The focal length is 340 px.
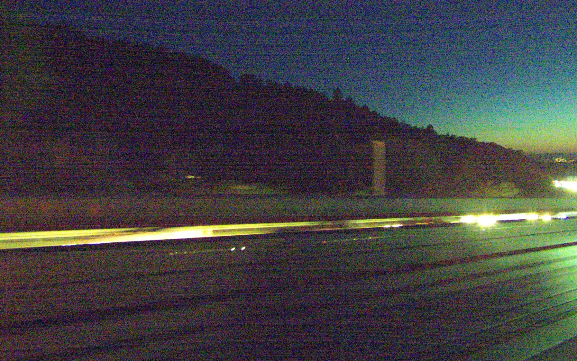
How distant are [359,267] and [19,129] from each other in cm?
3874

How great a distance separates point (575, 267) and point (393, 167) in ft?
169

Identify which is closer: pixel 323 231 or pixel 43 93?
pixel 323 231

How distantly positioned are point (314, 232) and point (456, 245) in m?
1.89

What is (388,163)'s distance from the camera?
56.6m

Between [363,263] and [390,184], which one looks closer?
[363,263]

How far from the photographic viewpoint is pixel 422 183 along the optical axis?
5684 cm

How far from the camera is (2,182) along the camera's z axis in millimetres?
33202

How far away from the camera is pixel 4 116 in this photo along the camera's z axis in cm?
2774

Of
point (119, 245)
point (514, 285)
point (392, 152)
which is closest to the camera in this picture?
point (119, 245)

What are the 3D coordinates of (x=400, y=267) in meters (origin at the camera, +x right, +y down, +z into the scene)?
(1.10, 0.81, 3.30)

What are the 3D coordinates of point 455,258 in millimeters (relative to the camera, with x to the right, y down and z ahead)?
(1843, 825, 3716)

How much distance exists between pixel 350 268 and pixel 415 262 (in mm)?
899

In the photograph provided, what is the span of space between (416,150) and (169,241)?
62.8m

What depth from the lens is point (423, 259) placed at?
351 centimetres

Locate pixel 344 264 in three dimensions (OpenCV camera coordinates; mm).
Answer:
(493, 708, 2946)

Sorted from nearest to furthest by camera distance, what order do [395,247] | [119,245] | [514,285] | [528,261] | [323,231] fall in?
1. [119,245]
2. [323,231]
3. [395,247]
4. [528,261]
5. [514,285]

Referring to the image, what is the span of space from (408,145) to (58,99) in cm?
4867

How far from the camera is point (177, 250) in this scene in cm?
222

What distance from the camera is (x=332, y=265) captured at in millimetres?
2895

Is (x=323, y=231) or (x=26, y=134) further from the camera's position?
(x=26, y=134)

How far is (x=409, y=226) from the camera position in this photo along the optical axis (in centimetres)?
352

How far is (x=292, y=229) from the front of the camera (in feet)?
9.46
